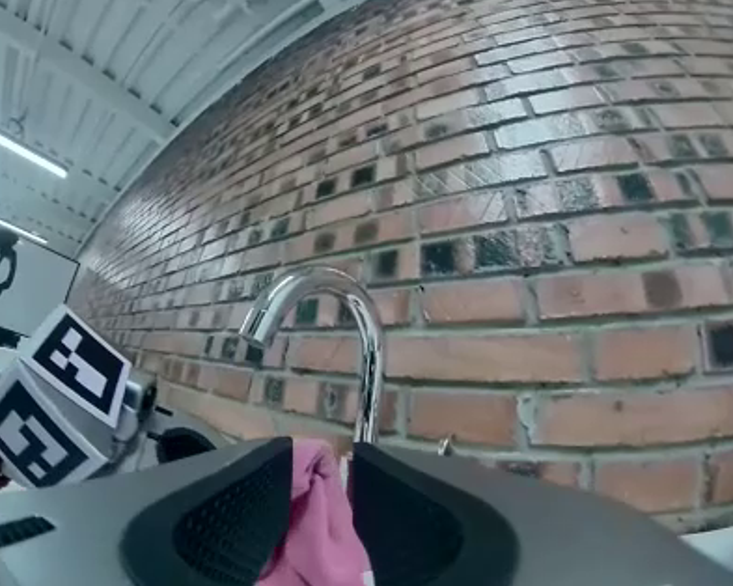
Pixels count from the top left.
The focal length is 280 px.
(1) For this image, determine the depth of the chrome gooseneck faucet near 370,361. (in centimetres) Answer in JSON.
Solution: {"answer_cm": 25.2}
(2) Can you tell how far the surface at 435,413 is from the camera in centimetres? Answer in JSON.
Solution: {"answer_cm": 28.6}
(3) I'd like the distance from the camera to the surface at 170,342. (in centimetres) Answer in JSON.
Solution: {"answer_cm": 58.6}
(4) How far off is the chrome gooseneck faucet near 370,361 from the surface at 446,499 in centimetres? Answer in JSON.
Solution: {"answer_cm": 18.9}
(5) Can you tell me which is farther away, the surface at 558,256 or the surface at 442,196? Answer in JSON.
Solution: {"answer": "surface at 442,196"}
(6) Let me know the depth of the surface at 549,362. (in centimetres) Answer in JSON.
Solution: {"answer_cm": 25.5}
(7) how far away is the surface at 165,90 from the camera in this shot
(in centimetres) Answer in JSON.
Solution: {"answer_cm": 157.7}
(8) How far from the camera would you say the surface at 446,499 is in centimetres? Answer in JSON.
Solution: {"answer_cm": 6.5}
